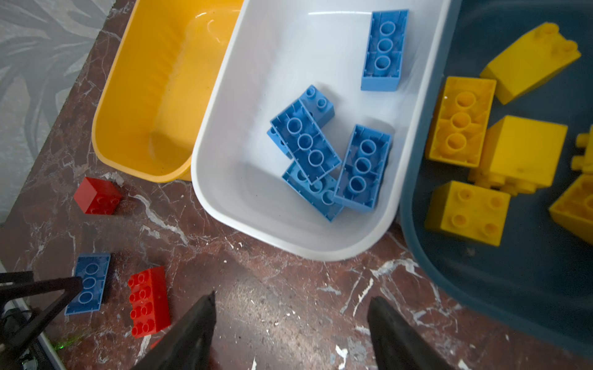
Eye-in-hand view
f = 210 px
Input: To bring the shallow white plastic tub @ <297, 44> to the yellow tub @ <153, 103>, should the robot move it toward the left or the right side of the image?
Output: left
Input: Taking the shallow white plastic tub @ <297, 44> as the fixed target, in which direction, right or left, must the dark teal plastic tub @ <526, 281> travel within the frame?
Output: left
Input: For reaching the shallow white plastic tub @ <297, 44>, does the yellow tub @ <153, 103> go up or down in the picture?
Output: up
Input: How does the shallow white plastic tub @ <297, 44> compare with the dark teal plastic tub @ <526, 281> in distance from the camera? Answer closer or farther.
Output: farther
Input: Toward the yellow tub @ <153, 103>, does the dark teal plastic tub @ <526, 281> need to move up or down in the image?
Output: up
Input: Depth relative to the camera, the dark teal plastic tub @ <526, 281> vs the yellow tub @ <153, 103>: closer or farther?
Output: closer
